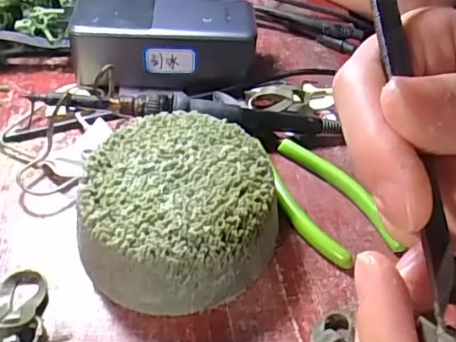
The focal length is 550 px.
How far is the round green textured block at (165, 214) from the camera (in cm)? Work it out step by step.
Edges: (176, 112), (176, 316)
Physical size: about 11.2 cm
Size in pixels = 316 - 112 = 204 px
Distance from the camera = focal length * physical size / size in pixels = 550 * 11.2 / 204 = 30.2 cm
